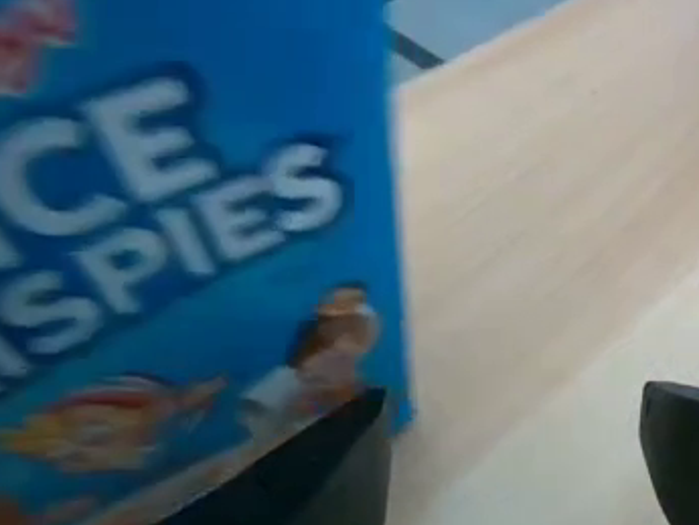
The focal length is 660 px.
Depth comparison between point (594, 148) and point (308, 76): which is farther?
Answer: Of point (594, 148) and point (308, 76), the more remote from the camera is point (594, 148).
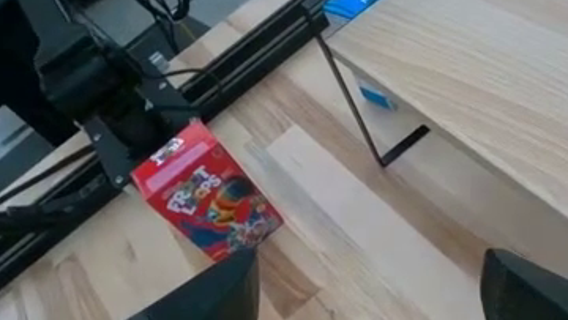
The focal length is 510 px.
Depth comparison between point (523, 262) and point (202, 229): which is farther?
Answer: Of point (523, 262) and point (202, 229), the more remote from the camera is point (202, 229).
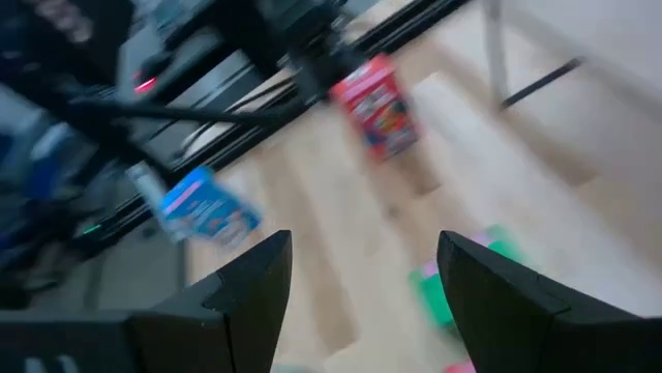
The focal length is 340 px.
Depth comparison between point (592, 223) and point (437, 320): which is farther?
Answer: Of point (592, 223) and point (437, 320), the more remote from the camera is point (592, 223).
